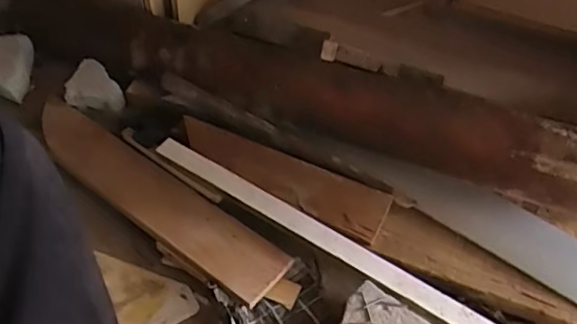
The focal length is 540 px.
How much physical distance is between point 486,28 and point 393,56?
20.7cm

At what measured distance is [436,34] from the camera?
1155 millimetres

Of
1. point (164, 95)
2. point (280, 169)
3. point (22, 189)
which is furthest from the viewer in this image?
point (164, 95)

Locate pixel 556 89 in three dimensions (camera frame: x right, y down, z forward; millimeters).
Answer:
(552, -150, 1094)

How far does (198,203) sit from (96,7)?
45.2 cm

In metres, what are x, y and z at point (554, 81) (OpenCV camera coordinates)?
(0.548, -0.166, 1.092)

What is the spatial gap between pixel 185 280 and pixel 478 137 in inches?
19.56

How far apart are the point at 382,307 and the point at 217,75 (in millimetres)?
511

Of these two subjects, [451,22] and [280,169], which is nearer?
[280,169]

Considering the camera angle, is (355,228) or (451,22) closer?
(355,228)

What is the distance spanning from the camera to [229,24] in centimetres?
113.2

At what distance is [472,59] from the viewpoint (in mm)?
1140

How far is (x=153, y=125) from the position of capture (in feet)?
3.091

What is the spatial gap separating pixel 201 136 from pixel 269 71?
6.28 inches

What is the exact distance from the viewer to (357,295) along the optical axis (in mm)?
726

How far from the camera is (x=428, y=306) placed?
73.8 cm

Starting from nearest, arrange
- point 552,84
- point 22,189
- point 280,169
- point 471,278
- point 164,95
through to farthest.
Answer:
point 22,189
point 471,278
point 280,169
point 164,95
point 552,84

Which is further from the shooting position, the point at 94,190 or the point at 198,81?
the point at 198,81

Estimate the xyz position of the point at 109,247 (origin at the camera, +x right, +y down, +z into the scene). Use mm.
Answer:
(-269, 129, 824)

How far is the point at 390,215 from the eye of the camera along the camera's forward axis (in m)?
0.830

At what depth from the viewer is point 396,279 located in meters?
0.760

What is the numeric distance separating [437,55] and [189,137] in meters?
0.570

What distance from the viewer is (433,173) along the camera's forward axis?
839 millimetres
